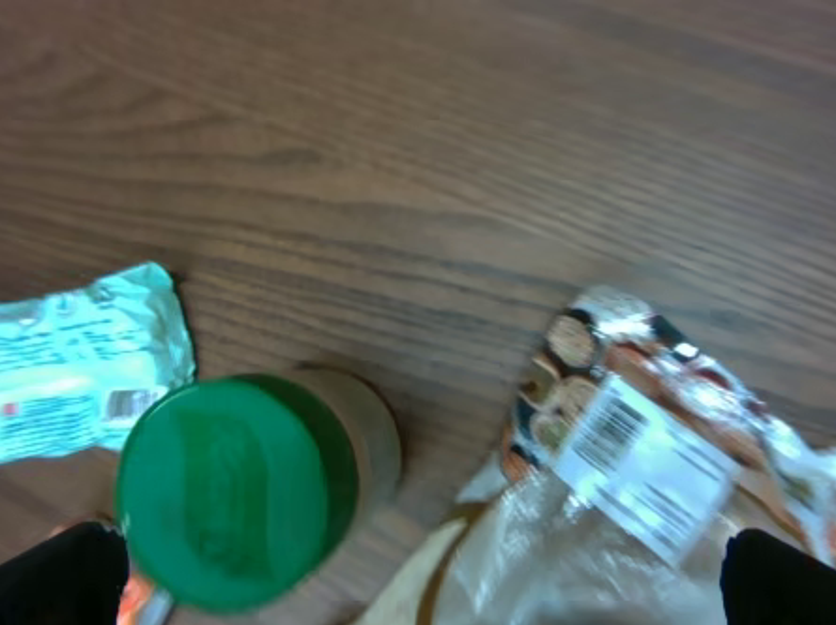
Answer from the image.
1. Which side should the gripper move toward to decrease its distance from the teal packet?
left
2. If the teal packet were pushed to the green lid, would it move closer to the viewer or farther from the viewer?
closer
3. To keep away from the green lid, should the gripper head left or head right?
right
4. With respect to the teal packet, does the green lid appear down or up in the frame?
down
